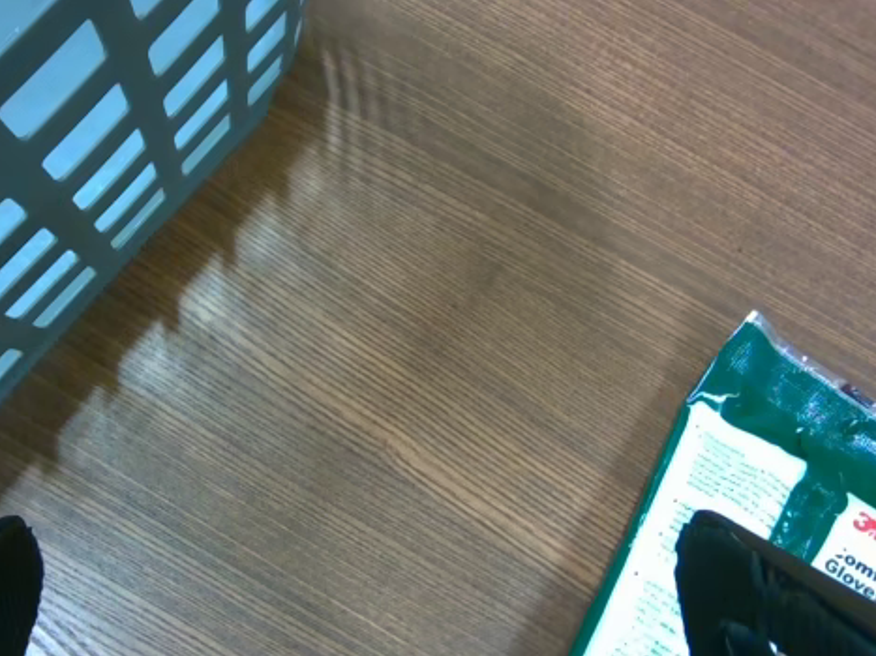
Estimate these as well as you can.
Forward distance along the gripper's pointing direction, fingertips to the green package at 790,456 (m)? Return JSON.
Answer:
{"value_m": 0.137}
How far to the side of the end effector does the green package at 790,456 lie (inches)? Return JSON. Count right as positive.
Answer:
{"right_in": 7.2}
